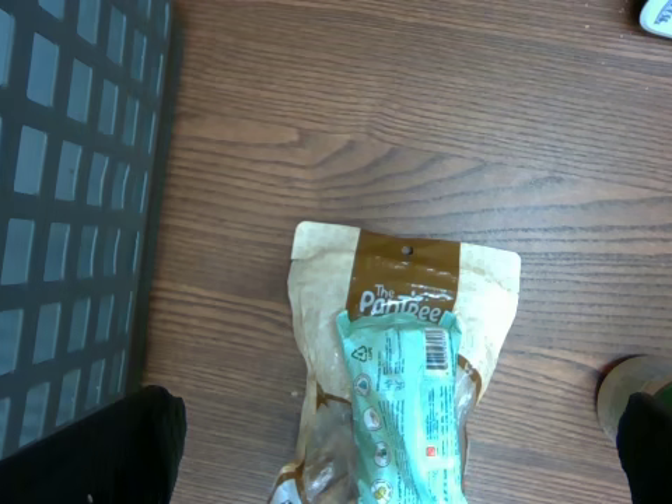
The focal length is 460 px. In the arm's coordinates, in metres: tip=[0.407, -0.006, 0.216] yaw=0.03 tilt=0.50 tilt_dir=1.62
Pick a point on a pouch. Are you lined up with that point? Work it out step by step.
Pouch: at (409, 280)
Where the gripper would land: (396, 321)
Gap right in the picture ≈ 0.008 m
Gap up in the picture ≈ 0.025 m
Picture right, in the arm's axes = (cos(yaw), sin(yaw)) = (cos(0.03), sin(0.03)) = (1.000, 0.030)
Picture up, in the arm's axes = (-sin(yaw), cos(yaw)) = (-0.030, 1.000)
Move = gap right × picture right + gap up × picture up = 0.008 × (1.000, 0.030) + 0.025 × (-0.030, 1.000) = (0.007, 0.025) m
Target = tip + move = (0.407, -0.006) + (0.007, 0.025) = (0.414, 0.019) m
Distance to move = √(0.007² + 0.025²) = 0.026 m
Lined up (within 0.02 m)? 0.026 ≥ 0.02, so no
